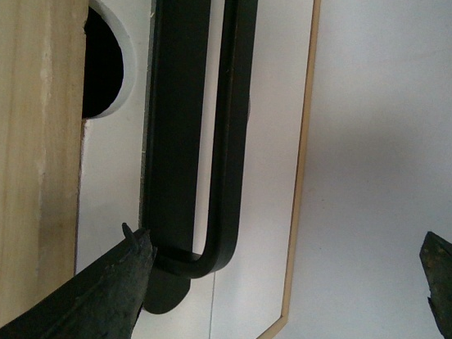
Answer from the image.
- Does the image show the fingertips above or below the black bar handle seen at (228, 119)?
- below
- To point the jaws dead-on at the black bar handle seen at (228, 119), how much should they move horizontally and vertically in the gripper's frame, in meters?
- 0.019 m to the left; 0.026 m up
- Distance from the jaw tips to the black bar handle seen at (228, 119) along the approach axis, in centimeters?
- 3.8 cm
